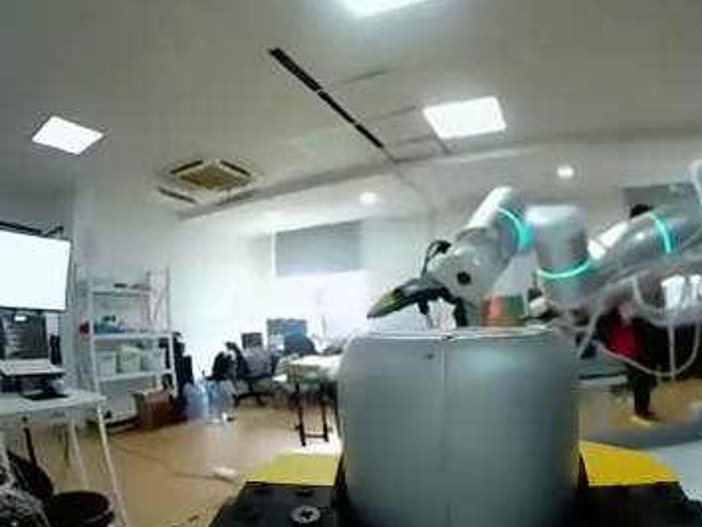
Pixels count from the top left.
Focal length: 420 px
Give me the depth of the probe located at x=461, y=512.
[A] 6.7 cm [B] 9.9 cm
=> A
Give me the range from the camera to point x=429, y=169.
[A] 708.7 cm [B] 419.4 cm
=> B
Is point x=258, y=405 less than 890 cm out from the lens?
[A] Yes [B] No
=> A
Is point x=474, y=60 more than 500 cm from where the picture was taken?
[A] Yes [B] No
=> B
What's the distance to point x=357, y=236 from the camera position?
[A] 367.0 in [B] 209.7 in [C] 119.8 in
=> B
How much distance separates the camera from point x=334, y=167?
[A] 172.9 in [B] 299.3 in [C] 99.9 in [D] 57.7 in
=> A
